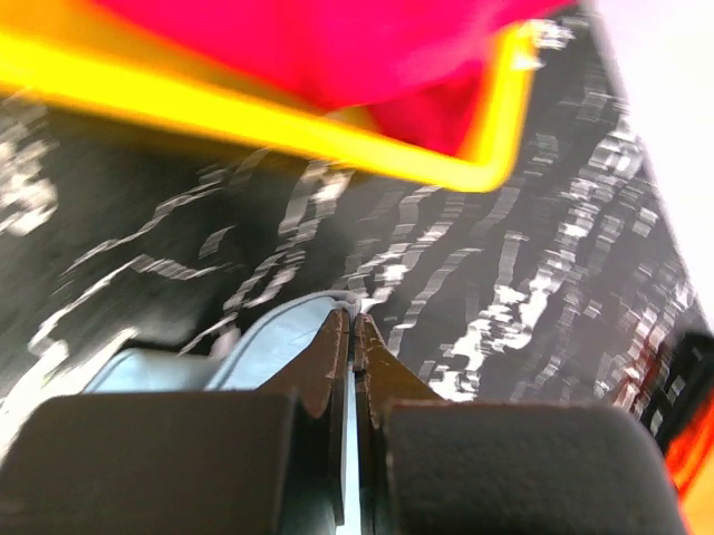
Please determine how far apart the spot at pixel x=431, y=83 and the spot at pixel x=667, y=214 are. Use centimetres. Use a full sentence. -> Between the spot at pixel x=431, y=83 and the spot at pixel x=667, y=214, the distance is 36.4 centimeters.
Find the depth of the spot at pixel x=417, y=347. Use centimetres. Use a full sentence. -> The depth of the spot at pixel x=417, y=347 is 28.3 centimeters.
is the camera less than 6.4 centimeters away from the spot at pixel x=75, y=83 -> No
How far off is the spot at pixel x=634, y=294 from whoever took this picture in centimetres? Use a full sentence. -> The distance from the camera to the spot at pixel x=634, y=294 is 41.4 centimeters.
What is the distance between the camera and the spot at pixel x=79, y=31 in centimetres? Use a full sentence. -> The spot at pixel x=79, y=31 has a depth from the camera of 16.4 centimeters.
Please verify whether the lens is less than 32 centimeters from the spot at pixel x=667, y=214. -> No
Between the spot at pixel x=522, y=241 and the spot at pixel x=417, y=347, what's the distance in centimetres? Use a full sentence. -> In the real scene, the spot at pixel x=522, y=241 and the spot at pixel x=417, y=347 are separated by 11.4 centimeters, point to point.
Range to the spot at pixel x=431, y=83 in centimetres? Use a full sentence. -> The distance from the camera to the spot at pixel x=431, y=83 is 17.6 centimeters.
